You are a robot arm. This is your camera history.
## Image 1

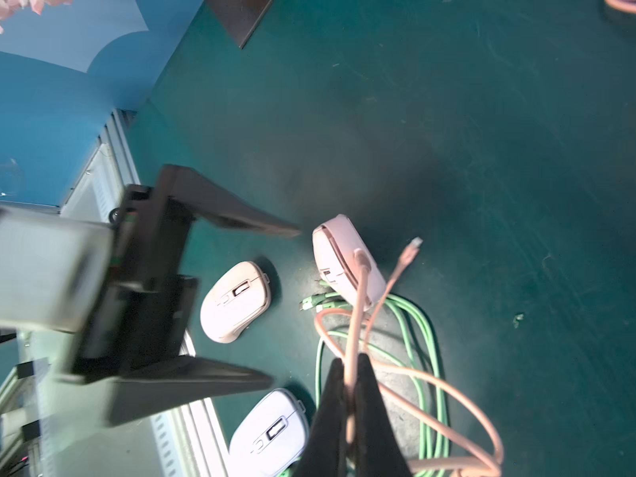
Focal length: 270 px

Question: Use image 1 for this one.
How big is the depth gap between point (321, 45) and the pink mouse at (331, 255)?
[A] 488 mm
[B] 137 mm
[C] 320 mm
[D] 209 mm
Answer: B

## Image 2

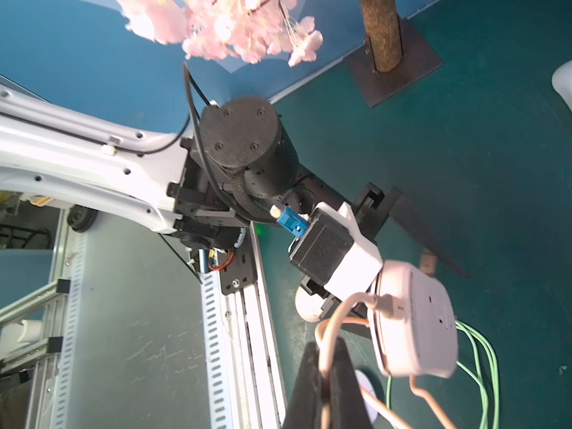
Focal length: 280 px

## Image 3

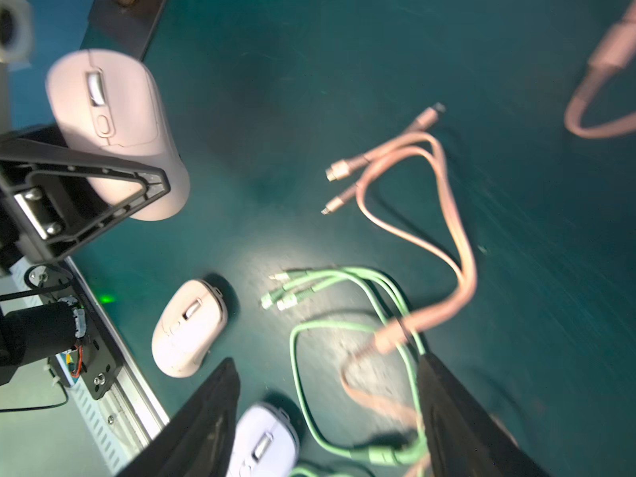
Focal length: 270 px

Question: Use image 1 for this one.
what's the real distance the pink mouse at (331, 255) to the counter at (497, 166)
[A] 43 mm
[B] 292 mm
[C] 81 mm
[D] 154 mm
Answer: D

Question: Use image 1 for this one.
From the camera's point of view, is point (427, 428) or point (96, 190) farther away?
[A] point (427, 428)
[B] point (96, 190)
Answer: B

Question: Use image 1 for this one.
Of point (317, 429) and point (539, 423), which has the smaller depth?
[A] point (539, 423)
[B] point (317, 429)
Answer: B

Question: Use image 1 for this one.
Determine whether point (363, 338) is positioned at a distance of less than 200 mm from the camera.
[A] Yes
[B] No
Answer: B

